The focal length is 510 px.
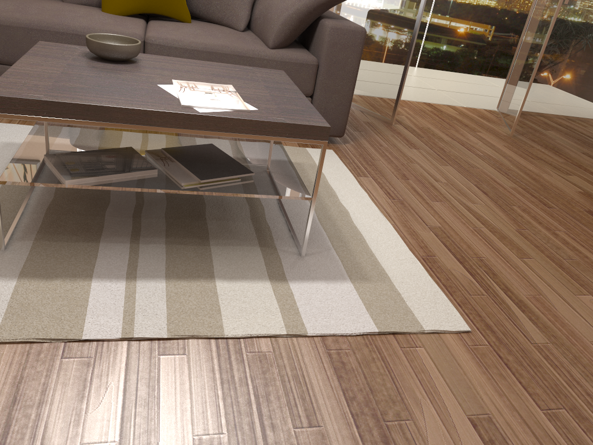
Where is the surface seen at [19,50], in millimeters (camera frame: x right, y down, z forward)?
(-1469, -915, 2727)

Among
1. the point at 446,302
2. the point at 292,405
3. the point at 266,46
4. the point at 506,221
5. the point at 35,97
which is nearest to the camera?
the point at 292,405

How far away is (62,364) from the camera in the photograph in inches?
55.1

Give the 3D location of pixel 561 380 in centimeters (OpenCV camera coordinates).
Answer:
(87, 52, 168)

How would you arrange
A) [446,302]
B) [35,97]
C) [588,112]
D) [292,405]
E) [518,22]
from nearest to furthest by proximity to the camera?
[292,405], [35,97], [446,302], [588,112], [518,22]

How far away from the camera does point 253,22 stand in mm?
3314

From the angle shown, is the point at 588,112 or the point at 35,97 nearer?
the point at 35,97

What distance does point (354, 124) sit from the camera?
3969mm

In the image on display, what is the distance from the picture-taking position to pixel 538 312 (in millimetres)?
2028

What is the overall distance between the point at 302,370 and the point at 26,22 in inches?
92.9

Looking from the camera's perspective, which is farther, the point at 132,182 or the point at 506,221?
the point at 506,221

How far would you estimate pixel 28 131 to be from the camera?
2769 millimetres

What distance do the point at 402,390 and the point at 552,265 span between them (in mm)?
1286

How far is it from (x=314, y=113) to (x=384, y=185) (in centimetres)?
111

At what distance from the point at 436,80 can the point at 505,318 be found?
16.1 feet

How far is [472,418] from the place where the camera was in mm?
1472

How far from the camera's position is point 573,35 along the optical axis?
5.06 metres

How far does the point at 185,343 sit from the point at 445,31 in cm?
796

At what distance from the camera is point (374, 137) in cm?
376

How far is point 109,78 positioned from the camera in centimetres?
191

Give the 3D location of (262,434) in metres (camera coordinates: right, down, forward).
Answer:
(-0.09, 0.54, 1.30)

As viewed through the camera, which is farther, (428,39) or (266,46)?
(428,39)

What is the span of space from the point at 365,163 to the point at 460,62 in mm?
6062
